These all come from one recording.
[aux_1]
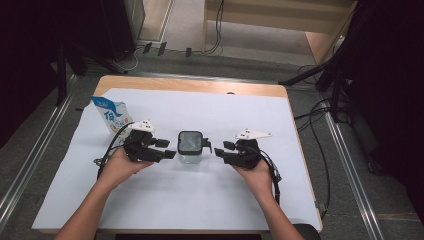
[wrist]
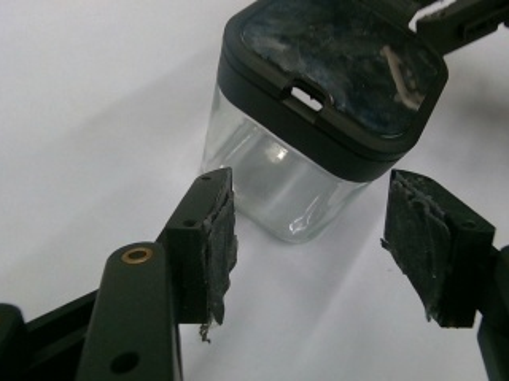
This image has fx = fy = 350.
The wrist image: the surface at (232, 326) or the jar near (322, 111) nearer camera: The jar near (322, 111)
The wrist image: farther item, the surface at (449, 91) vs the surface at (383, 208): The surface at (449, 91)
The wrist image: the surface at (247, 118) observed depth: 11.6 cm
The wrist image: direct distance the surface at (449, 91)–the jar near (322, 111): 22.8 cm
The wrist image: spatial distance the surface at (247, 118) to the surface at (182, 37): 14.7 cm
